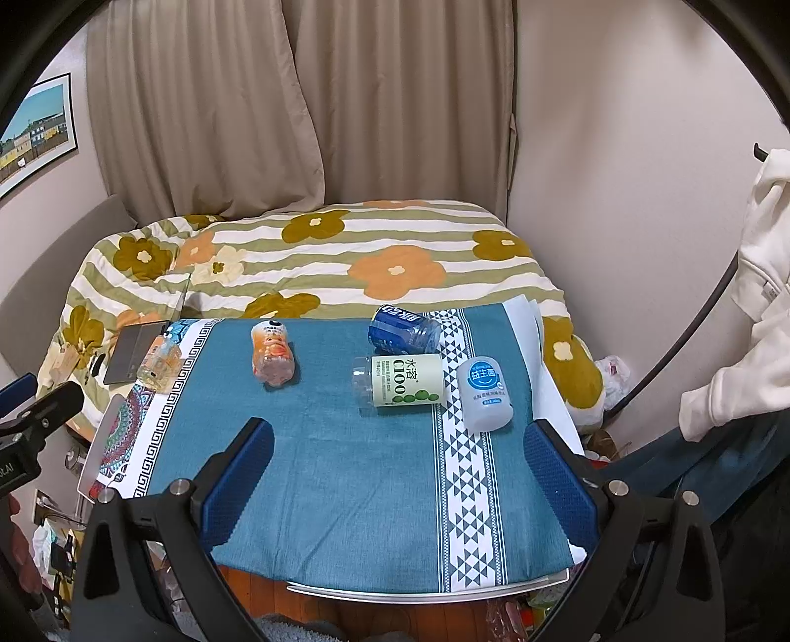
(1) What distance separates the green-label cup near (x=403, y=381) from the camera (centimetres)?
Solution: Approximately 34.5 cm.
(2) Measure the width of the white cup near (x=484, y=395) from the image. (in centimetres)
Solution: Approximately 5.5 cm.
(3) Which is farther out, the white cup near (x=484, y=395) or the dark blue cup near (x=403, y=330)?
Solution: The dark blue cup.
